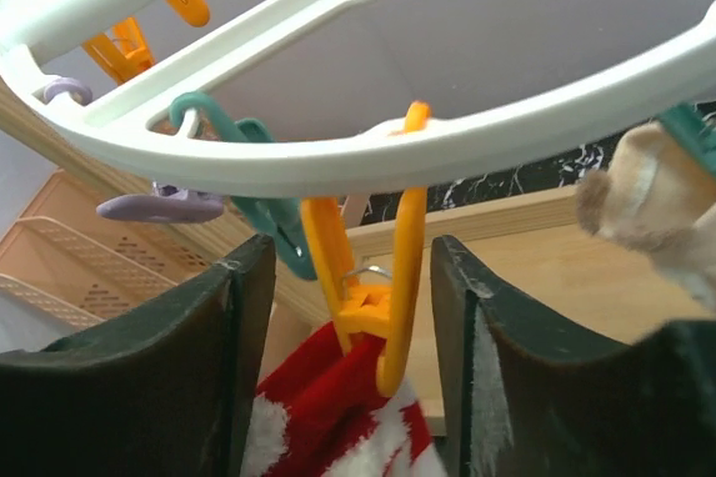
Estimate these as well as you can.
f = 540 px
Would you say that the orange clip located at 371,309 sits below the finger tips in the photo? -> Yes
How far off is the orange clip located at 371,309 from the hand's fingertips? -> Approximately 1.0 inches
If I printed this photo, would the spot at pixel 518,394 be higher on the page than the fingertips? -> No
